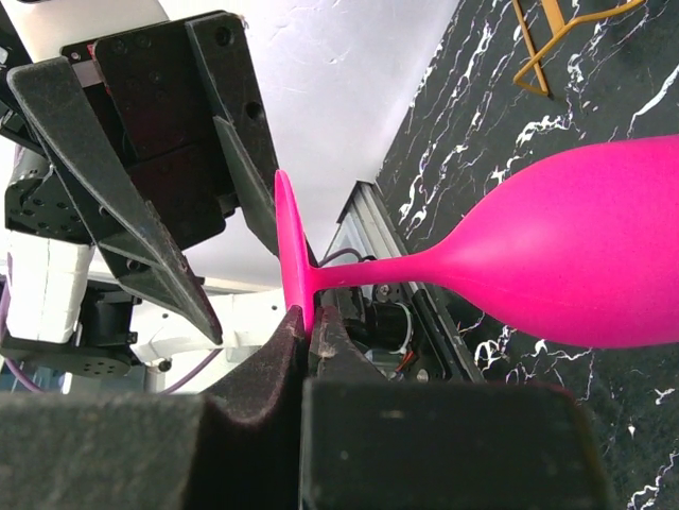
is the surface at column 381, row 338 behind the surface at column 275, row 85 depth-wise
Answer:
no
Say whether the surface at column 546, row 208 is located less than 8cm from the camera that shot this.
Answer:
no
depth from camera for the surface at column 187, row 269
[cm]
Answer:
Maybe 17.6cm.
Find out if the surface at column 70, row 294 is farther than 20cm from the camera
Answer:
yes
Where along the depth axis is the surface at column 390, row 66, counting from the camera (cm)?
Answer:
67.2cm, roughly.
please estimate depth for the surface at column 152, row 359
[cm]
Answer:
About 49.4cm from the camera.
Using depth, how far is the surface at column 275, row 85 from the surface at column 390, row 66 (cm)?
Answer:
~17.0cm
